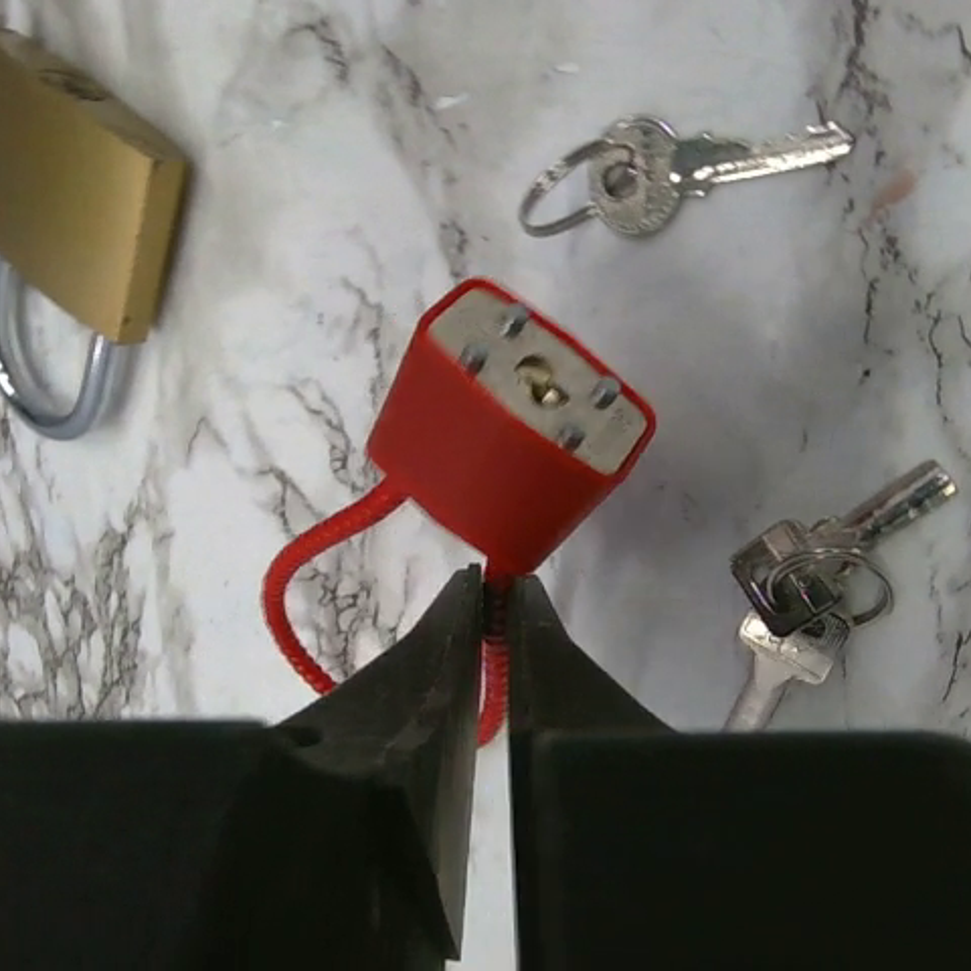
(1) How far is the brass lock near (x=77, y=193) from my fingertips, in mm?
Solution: 143
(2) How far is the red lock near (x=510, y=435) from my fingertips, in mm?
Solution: 54
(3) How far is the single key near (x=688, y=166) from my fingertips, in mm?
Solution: 83
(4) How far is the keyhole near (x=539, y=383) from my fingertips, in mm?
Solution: 57
